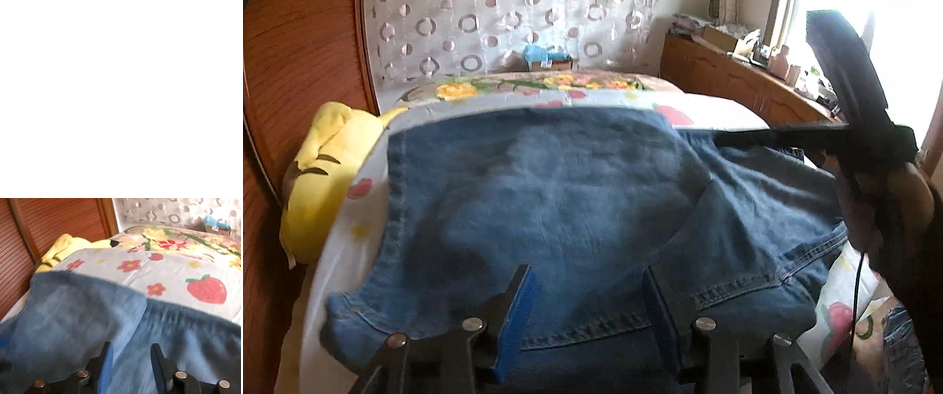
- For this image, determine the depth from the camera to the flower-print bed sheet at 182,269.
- 11.0 inches
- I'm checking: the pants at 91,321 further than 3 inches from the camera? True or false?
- true
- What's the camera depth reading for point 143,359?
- 6.4 inches
